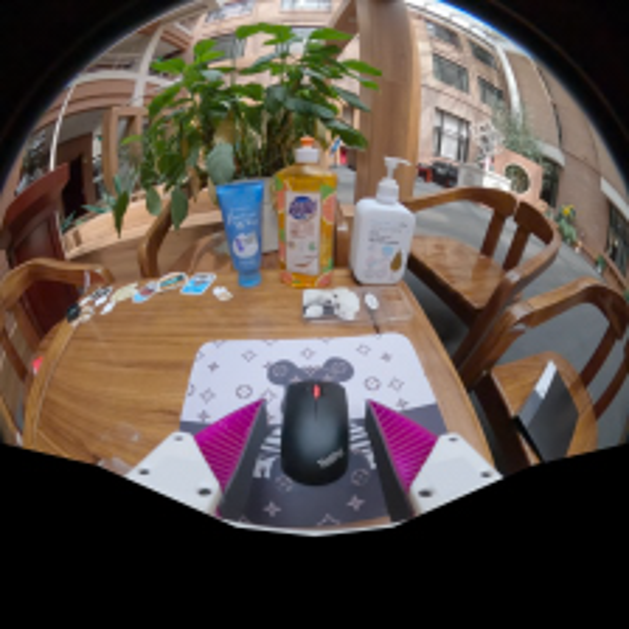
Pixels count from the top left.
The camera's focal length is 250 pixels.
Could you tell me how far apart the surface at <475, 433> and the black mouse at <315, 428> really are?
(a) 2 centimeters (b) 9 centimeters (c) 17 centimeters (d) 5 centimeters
(c) 17 centimeters
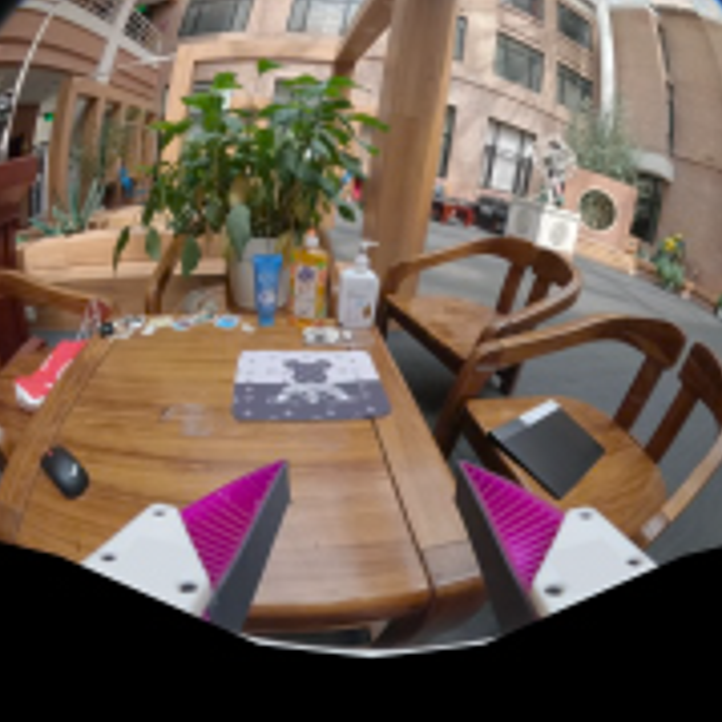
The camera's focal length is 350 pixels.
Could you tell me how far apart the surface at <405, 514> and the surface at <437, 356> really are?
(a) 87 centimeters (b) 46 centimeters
(a) 87 centimeters
